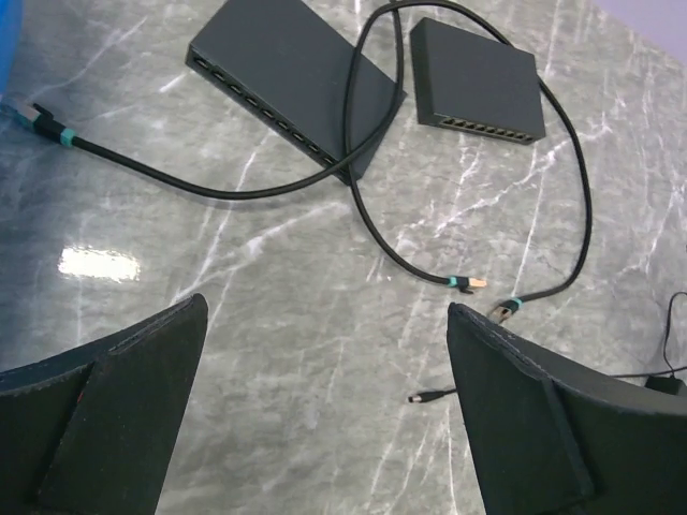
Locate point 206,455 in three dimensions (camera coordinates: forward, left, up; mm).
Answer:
(279, 90, -130)

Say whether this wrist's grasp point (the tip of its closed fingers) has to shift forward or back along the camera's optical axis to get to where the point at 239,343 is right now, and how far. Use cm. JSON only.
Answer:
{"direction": "forward", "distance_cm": 15.0}

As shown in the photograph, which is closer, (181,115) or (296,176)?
(181,115)

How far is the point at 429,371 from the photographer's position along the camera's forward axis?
0.370 m

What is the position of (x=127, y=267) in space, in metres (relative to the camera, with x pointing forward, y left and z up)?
(0.274, 0.141, -0.005)

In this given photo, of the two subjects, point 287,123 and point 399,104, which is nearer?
point 287,123

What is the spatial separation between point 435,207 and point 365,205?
7.8cm

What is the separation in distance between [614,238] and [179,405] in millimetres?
573

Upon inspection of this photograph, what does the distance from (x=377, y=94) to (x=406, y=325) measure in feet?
0.659

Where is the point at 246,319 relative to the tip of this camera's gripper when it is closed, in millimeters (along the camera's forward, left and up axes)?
(156, 63, -25)

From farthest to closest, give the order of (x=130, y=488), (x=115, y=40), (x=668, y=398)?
(x=115, y=40) > (x=130, y=488) > (x=668, y=398)

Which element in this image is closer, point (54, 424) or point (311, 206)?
point (54, 424)

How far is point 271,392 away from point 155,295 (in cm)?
10.6

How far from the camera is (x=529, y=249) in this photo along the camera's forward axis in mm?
455

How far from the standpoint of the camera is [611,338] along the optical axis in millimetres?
497

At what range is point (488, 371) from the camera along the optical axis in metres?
0.107

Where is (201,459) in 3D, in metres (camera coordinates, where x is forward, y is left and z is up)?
(0.277, 0.093, -0.132)

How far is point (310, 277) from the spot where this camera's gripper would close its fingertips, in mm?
184

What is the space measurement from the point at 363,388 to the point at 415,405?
0.054 meters

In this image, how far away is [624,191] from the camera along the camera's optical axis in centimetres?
56.1

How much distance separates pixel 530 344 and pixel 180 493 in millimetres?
258

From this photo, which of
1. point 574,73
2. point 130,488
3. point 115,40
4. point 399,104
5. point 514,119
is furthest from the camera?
point 574,73

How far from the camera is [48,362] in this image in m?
0.089

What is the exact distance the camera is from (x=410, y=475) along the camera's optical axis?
34.6 cm

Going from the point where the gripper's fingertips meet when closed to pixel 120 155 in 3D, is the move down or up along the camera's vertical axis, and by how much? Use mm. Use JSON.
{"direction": "up", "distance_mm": 87}

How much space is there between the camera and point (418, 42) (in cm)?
40.9

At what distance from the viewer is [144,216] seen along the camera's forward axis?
0.932ft
